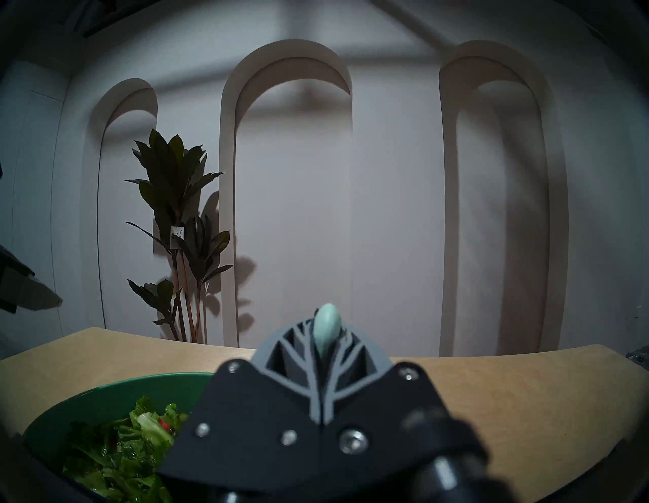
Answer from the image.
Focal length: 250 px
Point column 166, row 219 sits 49.1 in from the camera.
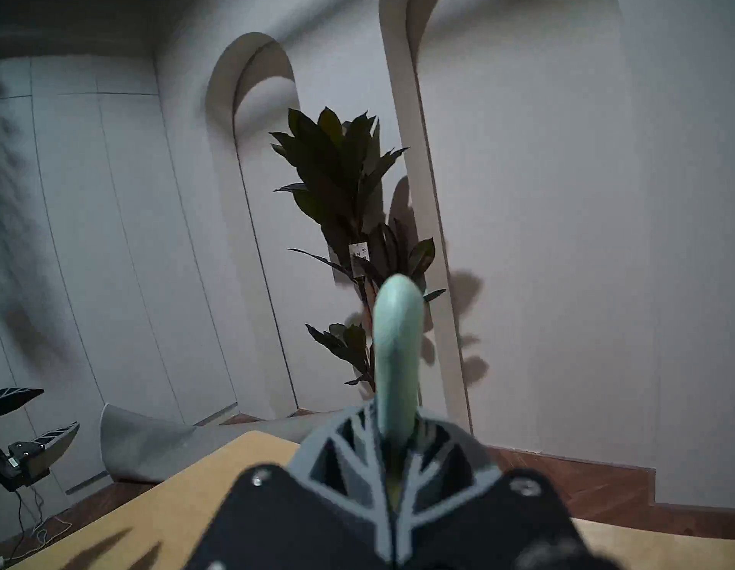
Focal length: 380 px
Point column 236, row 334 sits 96.5 in from the camera.
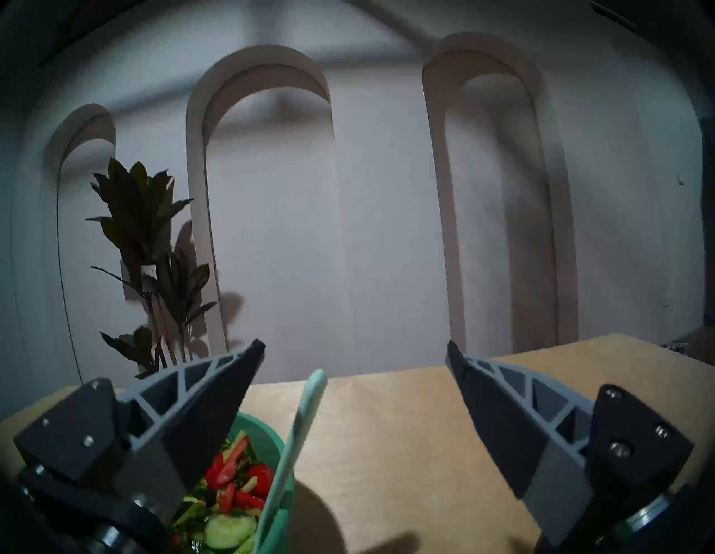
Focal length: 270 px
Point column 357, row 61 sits 52.1 in from the camera.
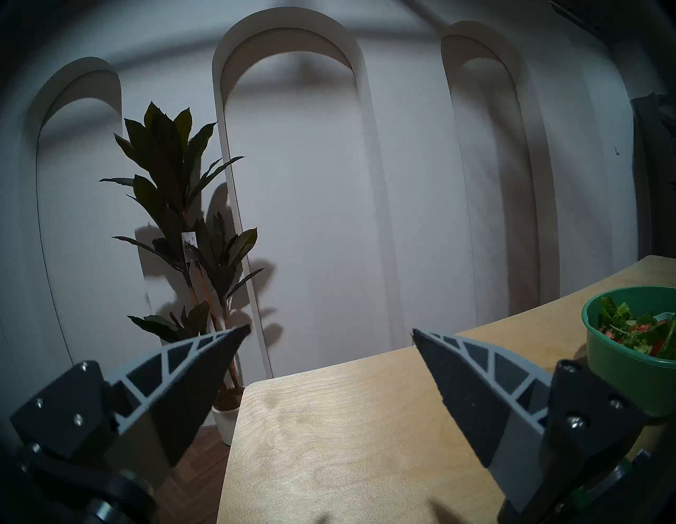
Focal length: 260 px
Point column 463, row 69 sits 61.8 in from the camera.
